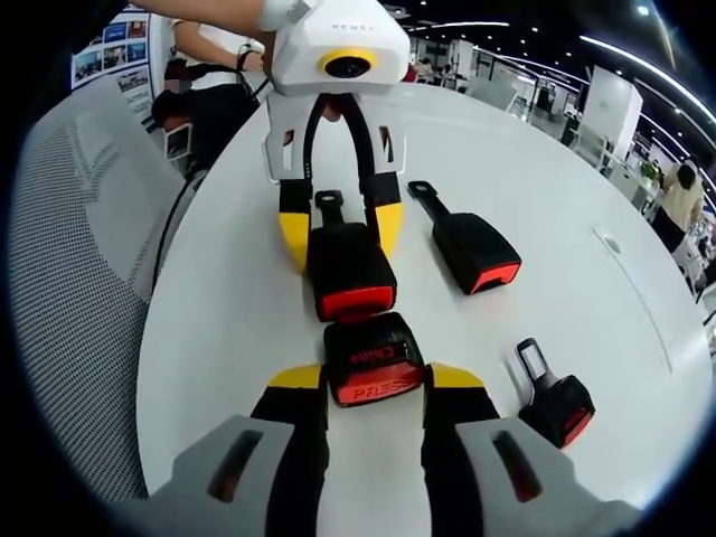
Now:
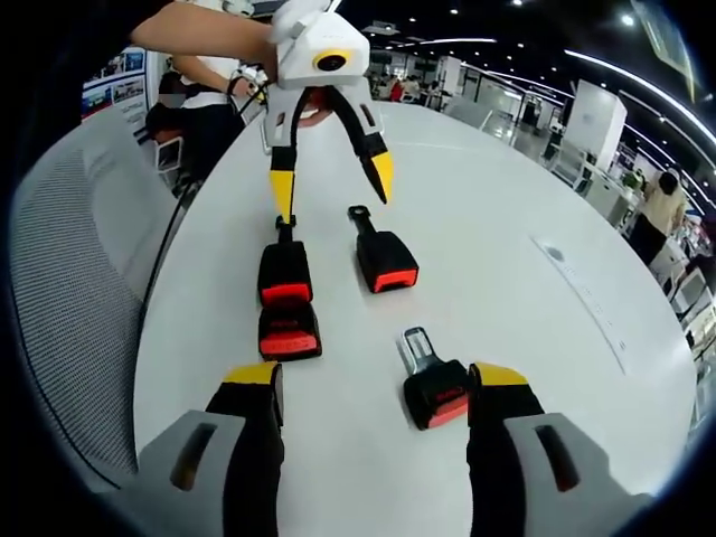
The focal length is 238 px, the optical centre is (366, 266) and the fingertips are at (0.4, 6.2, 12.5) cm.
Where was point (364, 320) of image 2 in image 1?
[463, 332]
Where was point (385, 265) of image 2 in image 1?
[482, 259]
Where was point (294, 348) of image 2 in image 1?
[394, 389]
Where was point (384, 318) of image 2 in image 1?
[483, 324]
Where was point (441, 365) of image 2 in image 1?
[561, 385]
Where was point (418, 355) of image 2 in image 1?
[535, 374]
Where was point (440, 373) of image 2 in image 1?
[564, 395]
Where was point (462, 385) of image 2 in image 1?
[585, 406]
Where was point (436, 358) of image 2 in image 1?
[553, 376]
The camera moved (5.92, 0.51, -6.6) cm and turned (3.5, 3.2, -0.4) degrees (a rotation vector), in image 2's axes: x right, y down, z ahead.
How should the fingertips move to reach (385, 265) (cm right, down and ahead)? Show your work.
Same point in image 1: (482, 259)
Lens distortion: too large to triangulate
Estimated depth ≈ 22.5 cm
Right of the camera = (x - centre x) · depth / focal length = (385 - 366) · 22.5 / 238 = 1.8 cm
Down from the camera = (y - centre y) · depth / focal length = (265 - 266) · 22.5 / 238 = -0.1 cm
From the fingertips = (right, down, depth) - fingertips = (1.8, -0.1, 22.5) - (0.4, 6.2, 12.5) = (1.4, -6.3, 10.0) cm
Would the fingertips close on that exact spot? no
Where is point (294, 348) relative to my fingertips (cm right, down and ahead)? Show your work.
Same point in image 1: (394, 389)
Lens distortion: too large to triangulate
Estimated depth ≈ 16.8 cm
Right of the camera ≈ -5.5 cm
Down from the camera ≈ 6.2 cm
From the fingertips = (right, down, depth) - fingertips = (-5.5, 6.2, 16.8) - (0.4, 6.2, 12.5) = (-5.9, 0.0, 4.3) cm
Would the fingertips close on that exact spot? no
